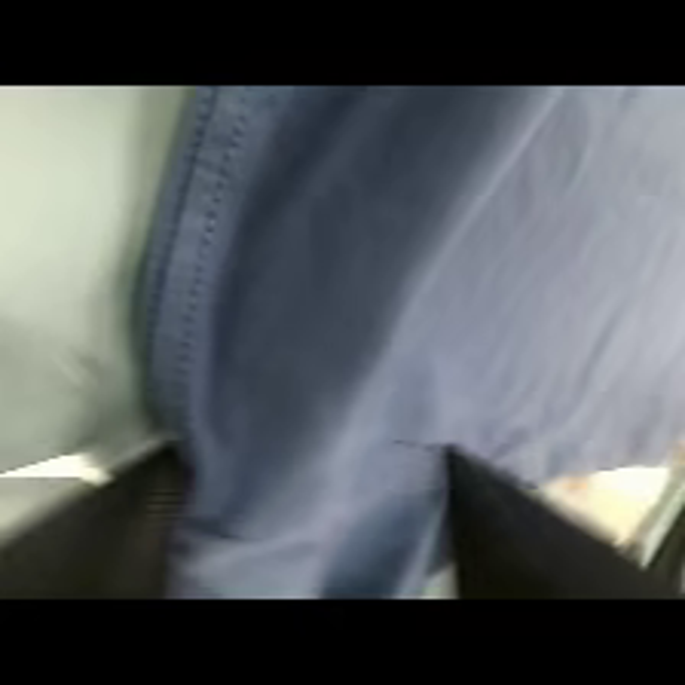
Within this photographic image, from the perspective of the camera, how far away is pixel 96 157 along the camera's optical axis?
12.3cm

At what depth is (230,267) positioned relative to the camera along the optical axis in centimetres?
15.0

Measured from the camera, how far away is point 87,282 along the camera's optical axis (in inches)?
5.25

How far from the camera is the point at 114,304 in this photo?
0.14 meters

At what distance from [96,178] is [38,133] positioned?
0.042ft

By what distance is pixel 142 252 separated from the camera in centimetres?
13.9

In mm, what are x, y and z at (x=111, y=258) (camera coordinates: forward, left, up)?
(134, 38, 18)

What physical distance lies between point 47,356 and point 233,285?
0.127ft

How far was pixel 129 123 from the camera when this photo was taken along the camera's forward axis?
0.12 metres

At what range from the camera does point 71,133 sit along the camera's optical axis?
0.12m

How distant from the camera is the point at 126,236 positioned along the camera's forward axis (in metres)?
0.13

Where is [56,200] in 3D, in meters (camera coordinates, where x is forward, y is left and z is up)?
(0.122, 0.044, 0.026)

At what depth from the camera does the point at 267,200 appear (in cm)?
15.1

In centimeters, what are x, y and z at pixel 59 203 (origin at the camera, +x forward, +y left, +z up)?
(12.3, 4.3, 2.5)
